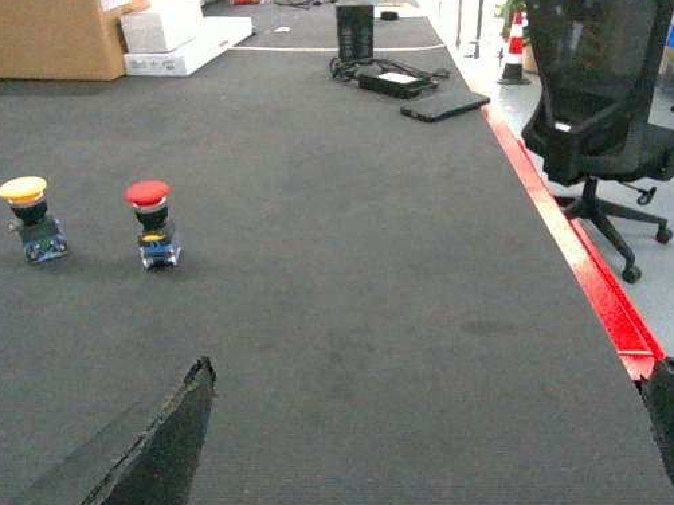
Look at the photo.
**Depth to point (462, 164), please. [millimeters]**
770 millimeters

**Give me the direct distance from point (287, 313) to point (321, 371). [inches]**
3.1 inches

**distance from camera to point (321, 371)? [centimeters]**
41.0 centimeters

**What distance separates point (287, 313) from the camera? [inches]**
18.6 inches

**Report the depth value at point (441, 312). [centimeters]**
46.7 centimeters

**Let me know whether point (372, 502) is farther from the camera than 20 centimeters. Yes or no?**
Yes

